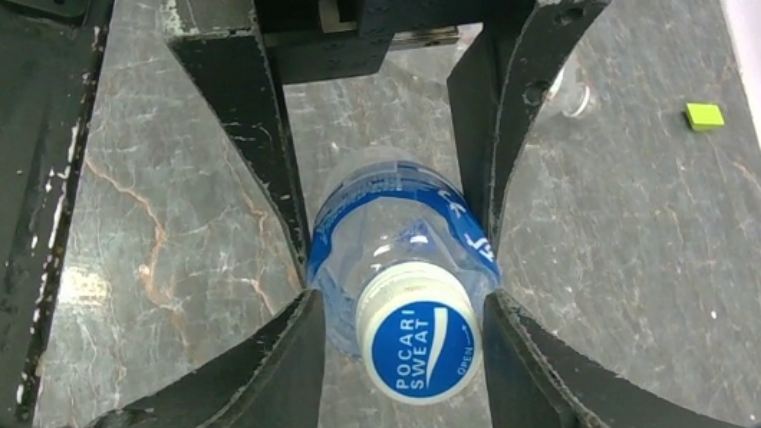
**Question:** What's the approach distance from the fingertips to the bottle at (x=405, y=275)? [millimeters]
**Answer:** Approx. 7 mm

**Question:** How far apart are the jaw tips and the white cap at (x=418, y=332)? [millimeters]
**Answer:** Approx. 9 mm

